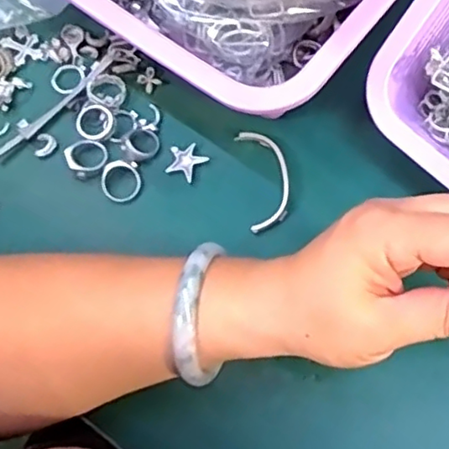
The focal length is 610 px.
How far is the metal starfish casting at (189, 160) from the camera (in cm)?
38.1
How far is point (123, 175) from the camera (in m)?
0.371
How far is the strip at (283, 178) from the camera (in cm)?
37.4
